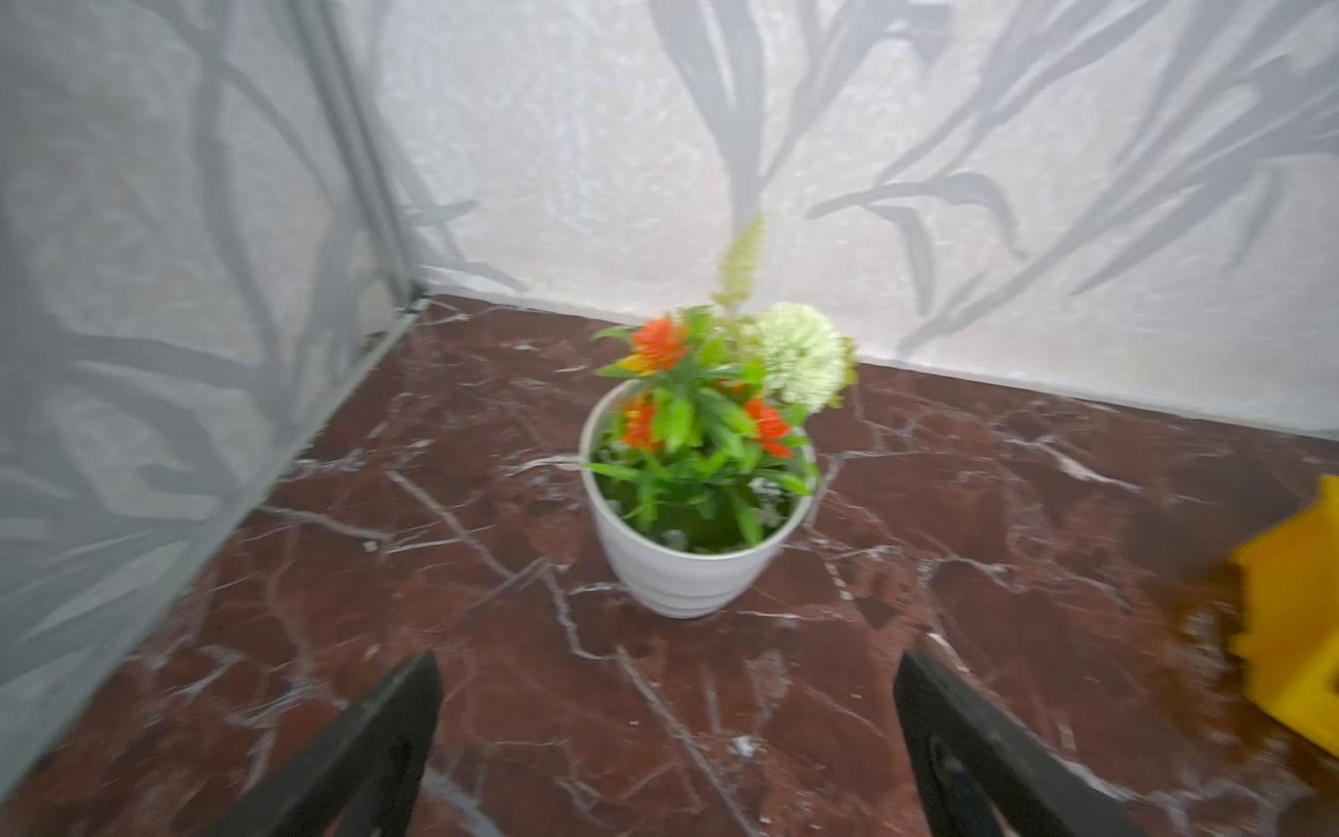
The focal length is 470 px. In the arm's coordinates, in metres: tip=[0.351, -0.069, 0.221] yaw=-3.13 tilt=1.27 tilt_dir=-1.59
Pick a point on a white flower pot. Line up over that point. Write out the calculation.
White flower pot: at (685, 585)
Spot straight below the gripper: (627, 832)
Gap right in the picture: about 0.022 m
Gap up in the picture: about 0.084 m
Picture right, in the arm's axes = (cos(yaw), sin(yaw)) = (cos(-3.13), sin(-3.13)) = (-1.000, -0.012)
Picture up, in the arm's axes = (-sin(yaw), cos(yaw)) = (0.012, -1.000)
Move = gap right * picture right + gap up * picture up = 0.022 * (-1.000, -0.012) + 0.084 * (0.012, -1.000) = (-0.021, -0.084) m
Goal = tip + move = (0.351, -0.069) + (-0.021, -0.084) = (0.330, -0.153) m
Length of the move = sqrt((-0.021)^2 + (-0.084)^2) = 0.087 m
Lined up to begin with (within 0.02 m)? 0.087 >= 0.02, so no
